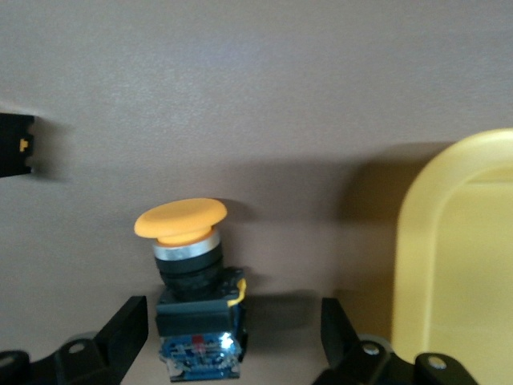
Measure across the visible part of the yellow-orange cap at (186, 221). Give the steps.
Physical span ≈ 3.7 cm
Edges: (137, 234), (226, 211)
Span in the image = √((226 - 137)² + (234 - 211)²) = 92 px
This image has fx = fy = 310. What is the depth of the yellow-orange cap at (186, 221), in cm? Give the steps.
Depth = focal length × physical span / span in the image = 310 × 3.7 / 92 = 12.5 cm
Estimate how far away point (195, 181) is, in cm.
15.0
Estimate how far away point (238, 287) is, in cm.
13.9
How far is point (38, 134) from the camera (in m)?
0.15
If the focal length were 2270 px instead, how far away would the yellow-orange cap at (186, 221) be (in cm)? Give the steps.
Depth = focal length × physical span / span in the image = 2270 × 3.7 / 92 = 91.3 cm
